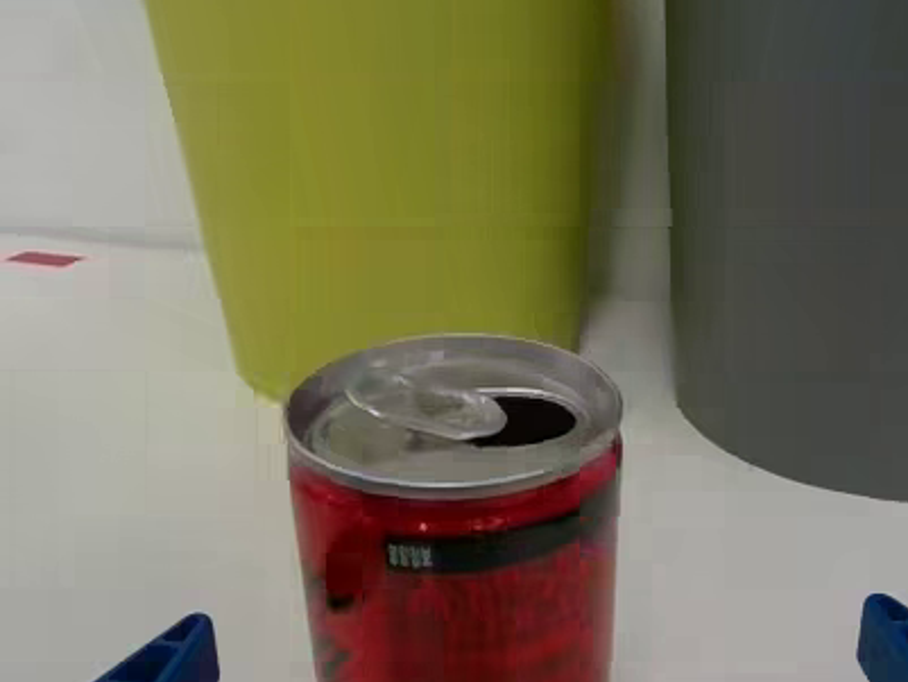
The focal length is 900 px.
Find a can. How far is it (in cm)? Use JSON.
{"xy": [460, 646], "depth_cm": 12.7}
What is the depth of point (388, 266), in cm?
32.8
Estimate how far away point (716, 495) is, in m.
0.307
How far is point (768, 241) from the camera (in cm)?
28.6
